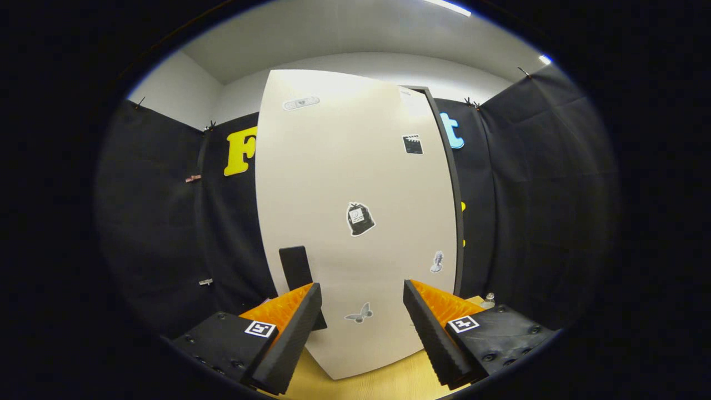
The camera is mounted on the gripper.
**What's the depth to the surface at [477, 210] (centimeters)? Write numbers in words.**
Ninety centimetres

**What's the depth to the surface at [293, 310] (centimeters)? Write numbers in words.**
Ten centimetres

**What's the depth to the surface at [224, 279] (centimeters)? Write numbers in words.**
Sixty-nine centimetres

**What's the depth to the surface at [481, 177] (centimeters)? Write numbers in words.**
Ninety-one centimetres

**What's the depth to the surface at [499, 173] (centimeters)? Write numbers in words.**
Eighty-six centimetres

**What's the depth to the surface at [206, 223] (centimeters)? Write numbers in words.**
Sixty-nine centimetres

